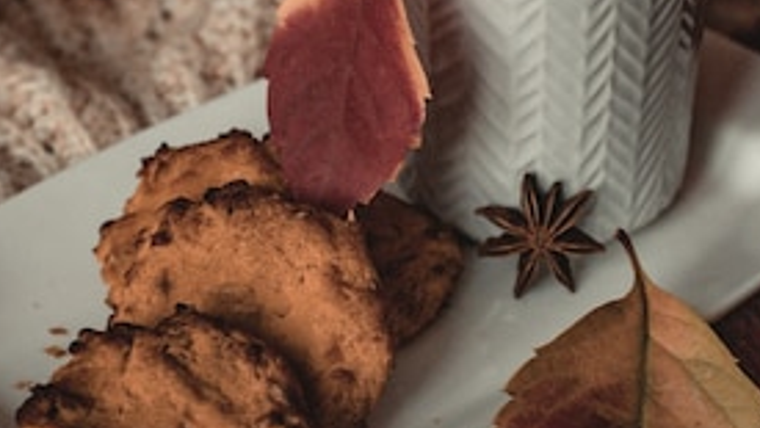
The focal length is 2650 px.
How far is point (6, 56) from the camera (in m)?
0.66
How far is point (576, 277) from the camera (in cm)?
57.7
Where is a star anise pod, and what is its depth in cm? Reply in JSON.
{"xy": [540, 233], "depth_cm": 57.1}
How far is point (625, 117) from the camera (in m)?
0.57
